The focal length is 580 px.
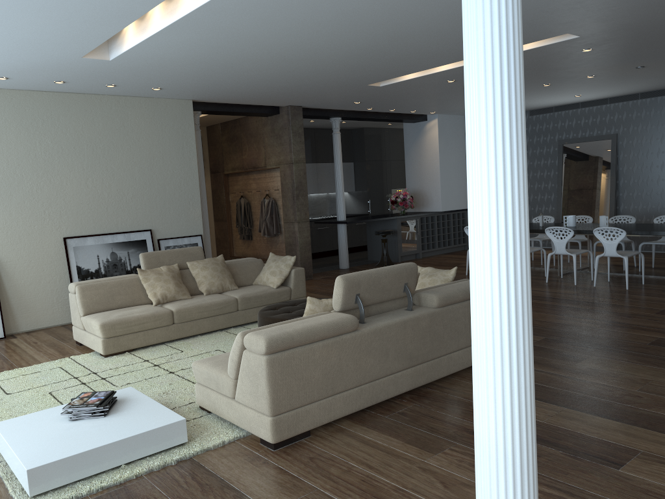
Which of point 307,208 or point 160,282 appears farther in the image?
point 307,208

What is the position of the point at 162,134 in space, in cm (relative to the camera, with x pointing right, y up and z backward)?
(-244, 165, -829)

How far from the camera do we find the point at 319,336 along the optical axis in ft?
11.9

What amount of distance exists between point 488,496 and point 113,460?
7.84 feet

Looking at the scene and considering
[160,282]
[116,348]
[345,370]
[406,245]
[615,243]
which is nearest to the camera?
[345,370]

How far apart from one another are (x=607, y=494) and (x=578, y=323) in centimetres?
349

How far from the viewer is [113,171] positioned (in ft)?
25.8

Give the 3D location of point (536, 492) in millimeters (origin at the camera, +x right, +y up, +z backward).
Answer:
(599, -714, -1696)

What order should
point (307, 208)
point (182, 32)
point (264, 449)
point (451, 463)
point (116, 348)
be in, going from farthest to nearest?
point (307, 208)
point (116, 348)
point (182, 32)
point (264, 449)
point (451, 463)

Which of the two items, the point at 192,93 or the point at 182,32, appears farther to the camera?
the point at 192,93

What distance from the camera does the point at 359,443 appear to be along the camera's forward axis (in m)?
3.50

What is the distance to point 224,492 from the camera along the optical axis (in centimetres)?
302

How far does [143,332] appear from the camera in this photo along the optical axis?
19.5 ft

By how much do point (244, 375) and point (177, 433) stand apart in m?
0.53

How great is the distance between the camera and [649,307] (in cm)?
654

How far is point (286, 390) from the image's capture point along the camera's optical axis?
11.4 ft

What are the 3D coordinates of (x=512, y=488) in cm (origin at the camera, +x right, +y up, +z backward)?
(52, -69, -166)

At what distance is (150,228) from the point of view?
27.0ft

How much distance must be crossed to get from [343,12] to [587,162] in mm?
8521

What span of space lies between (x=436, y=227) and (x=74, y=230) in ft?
24.3

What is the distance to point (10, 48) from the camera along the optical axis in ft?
17.2

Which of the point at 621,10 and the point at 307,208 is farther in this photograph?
the point at 307,208

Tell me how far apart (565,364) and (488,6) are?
3.88m
